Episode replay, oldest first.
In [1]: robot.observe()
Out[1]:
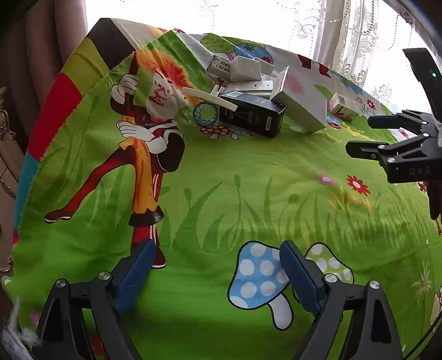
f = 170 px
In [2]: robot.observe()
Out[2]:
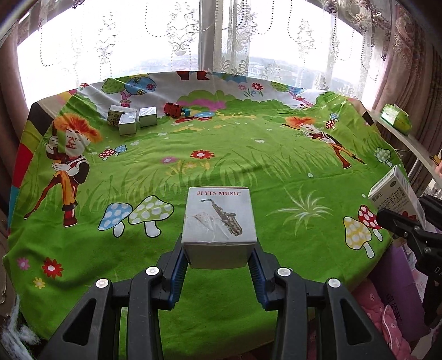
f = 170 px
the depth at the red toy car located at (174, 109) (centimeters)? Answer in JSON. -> {"value_cm": 42.2}
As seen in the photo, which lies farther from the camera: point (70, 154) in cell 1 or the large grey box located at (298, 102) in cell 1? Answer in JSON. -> {"value": "large grey box located at (298, 102) in cell 1"}
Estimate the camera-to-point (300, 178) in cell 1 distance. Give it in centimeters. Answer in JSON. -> {"value_cm": 17.1}
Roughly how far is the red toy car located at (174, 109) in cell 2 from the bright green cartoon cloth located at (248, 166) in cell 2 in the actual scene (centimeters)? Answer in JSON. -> {"value_cm": 27.3}
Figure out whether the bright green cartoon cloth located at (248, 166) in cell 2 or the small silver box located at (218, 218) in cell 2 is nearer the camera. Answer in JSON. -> {"value": "small silver box"}
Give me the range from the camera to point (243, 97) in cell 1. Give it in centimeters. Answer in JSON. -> {"value_cm": 21.8}
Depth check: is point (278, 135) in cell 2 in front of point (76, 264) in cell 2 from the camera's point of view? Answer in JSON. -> {"value": false}
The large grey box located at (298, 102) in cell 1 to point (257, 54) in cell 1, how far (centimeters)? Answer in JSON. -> {"value_cm": 23.6}
